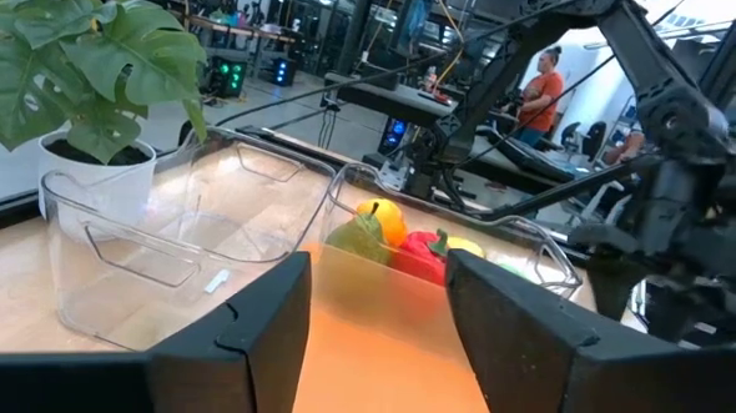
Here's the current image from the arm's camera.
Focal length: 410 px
Suppose the green leafy plant at (55, 58) gets nudged to the right in the picture; would it end up more centred? Answer: yes
Suppose the green pear at (357, 237) is to be moved into the green leafy plant at (55, 58)'s column of the photo. Is the needed shift toward the right? Answer: no
